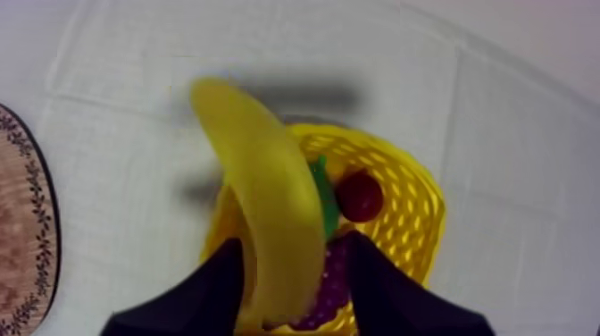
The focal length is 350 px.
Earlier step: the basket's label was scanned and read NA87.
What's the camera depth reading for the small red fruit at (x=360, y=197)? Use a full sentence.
The camera's distance to the small red fruit at (x=360, y=197) comes out to 31.7 cm.
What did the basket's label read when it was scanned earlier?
The basket's label read NA87.
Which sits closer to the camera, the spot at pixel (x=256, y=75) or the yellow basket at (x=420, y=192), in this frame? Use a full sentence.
Out of the spot at pixel (x=256, y=75) and the yellow basket at (x=420, y=192), closest to the camera is the yellow basket at (x=420, y=192).
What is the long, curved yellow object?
A banana, likely a toy
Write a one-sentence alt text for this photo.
A gripper holds a banana over a yellow basket of colorful fruit on a white cloth.
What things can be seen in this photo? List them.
Banana, yellow basket, red fruit, purple grapes, green item, white cloth, patterned round object, gripper
